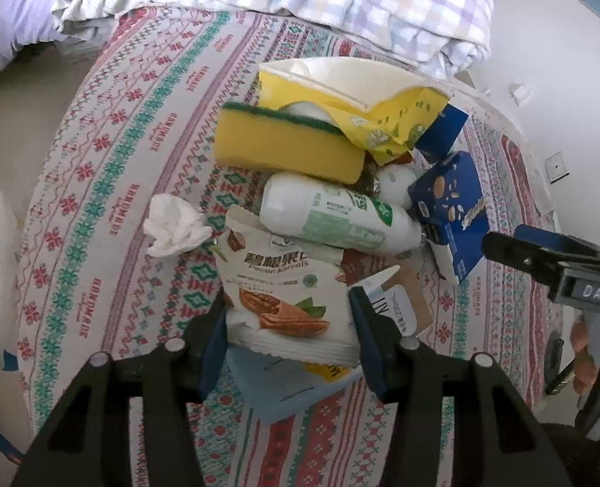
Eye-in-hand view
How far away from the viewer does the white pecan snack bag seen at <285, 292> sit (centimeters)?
About 11.5cm
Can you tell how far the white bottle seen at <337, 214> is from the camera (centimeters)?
About 15.3cm
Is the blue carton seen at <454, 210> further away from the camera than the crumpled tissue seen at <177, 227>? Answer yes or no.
Yes
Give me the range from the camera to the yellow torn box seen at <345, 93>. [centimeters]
About 17.2cm
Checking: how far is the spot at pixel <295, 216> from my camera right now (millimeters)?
About 150mm
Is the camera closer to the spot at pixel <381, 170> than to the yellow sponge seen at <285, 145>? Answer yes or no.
No
